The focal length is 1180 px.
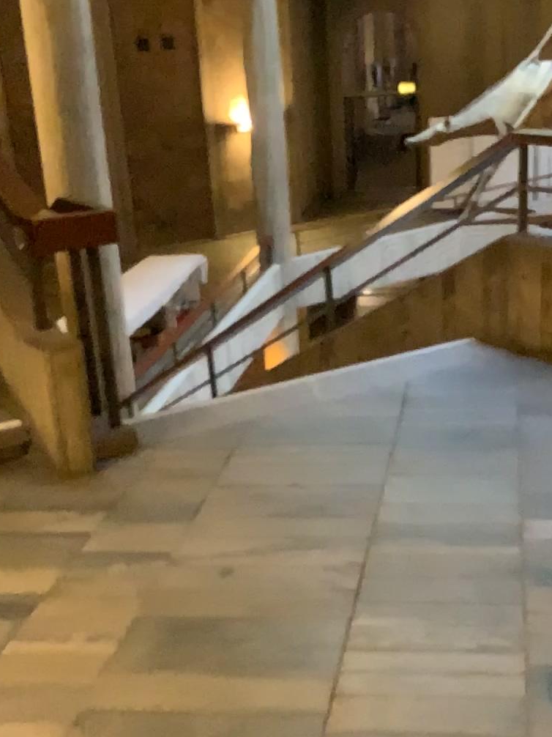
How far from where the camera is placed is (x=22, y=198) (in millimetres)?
4463

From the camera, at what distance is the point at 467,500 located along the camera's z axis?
3.83m

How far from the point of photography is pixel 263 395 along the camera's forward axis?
4997mm

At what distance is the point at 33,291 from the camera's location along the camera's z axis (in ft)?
14.9

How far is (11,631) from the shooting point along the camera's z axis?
126 inches

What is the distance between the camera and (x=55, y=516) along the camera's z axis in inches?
156

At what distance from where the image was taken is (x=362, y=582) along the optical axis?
3325mm

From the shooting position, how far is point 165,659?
2.99 metres

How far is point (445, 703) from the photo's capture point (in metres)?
2.68
